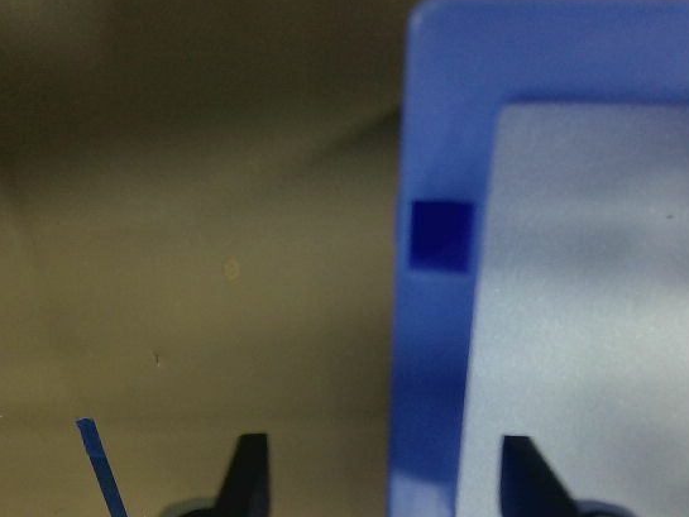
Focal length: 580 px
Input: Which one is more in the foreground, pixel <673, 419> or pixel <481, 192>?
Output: pixel <481, 192>
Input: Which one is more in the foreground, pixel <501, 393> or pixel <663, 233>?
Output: pixel <663, 233>
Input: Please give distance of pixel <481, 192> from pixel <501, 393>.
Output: 14.8cm
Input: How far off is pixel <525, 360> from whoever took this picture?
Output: 20.3cm
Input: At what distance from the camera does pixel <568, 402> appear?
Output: 20.6cm
